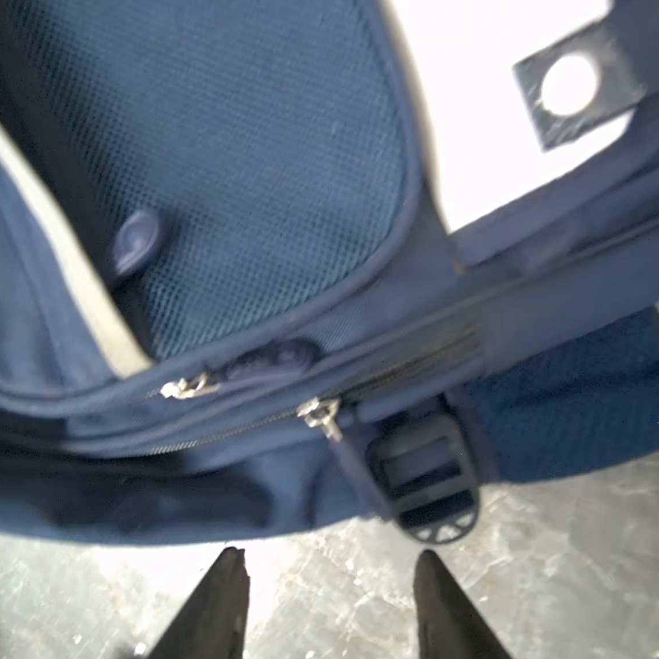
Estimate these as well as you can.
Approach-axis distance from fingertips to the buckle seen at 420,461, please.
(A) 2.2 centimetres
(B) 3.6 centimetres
B
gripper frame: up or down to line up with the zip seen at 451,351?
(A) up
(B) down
A
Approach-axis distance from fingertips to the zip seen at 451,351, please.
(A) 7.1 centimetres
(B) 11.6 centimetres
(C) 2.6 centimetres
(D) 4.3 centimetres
D
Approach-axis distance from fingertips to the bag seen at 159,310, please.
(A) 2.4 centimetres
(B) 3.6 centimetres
B
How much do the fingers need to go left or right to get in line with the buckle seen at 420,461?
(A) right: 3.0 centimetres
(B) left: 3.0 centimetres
A
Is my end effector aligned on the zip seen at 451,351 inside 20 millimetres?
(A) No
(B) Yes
A
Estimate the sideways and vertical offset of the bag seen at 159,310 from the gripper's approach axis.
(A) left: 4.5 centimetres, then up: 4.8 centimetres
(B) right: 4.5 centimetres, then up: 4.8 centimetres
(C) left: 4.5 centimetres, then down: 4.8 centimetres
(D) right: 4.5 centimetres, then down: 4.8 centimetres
A
